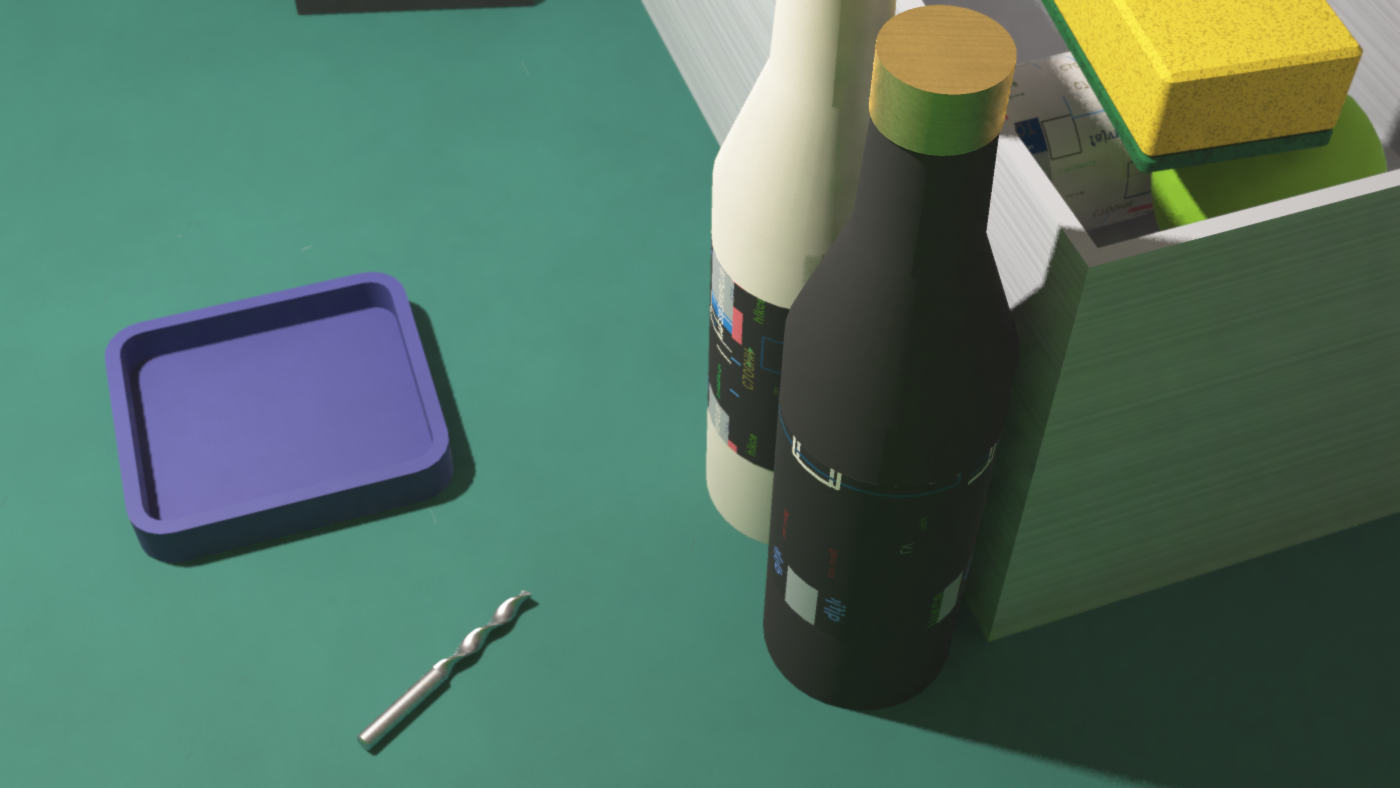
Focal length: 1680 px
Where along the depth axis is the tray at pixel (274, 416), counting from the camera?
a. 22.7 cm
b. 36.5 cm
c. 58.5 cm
c
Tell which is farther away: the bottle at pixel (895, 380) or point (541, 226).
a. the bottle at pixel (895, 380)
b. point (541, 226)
b
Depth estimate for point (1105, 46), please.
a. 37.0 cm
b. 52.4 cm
b
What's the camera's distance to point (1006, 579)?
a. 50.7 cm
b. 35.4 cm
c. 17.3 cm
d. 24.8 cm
a
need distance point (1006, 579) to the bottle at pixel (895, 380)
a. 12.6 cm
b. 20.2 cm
a
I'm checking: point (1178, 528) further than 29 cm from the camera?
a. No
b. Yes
b
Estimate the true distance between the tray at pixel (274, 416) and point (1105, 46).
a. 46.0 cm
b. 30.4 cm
b
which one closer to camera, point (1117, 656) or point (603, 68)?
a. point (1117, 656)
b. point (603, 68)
a
